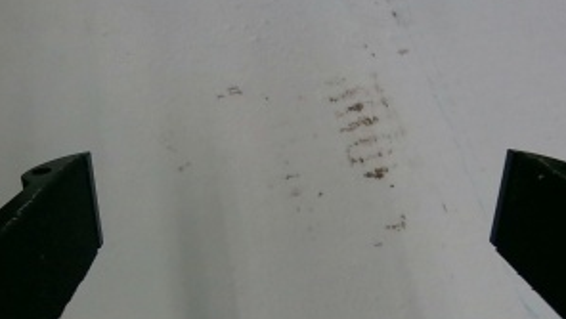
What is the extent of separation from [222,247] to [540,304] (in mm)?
192

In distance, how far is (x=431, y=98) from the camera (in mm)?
292

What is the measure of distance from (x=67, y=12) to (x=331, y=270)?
230 mm

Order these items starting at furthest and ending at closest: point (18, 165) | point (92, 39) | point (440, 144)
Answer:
point (440, 144)
point (92, 39)
point (18, 165)

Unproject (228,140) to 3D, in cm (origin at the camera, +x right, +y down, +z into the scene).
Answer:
(-3.4, -1.2, 25.2)

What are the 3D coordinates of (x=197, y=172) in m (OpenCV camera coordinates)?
(-0.050, 0.008, 0.242)

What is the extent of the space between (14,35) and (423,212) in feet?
0.910

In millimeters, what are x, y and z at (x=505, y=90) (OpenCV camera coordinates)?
(158, -50, 307)

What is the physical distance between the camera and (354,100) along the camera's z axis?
27.9cm

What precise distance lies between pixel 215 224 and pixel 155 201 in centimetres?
3.6

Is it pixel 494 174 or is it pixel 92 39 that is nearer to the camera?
pixel 92 39

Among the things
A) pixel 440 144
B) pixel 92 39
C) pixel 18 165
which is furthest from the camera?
pixel 440 144

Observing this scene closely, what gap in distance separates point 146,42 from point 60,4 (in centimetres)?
6.3

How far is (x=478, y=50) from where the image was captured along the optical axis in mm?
314

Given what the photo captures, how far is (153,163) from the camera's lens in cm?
23.8

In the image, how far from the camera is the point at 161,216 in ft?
0.753

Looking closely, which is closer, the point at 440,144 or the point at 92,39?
the point at 92,39

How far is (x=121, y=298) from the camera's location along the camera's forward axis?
0.698 feet

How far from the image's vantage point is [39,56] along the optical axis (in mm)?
242

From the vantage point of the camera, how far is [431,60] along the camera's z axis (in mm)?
302

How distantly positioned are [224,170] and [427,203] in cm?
12.7

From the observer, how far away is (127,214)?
0.741ft

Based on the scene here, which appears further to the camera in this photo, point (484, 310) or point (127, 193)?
point (484, 310)
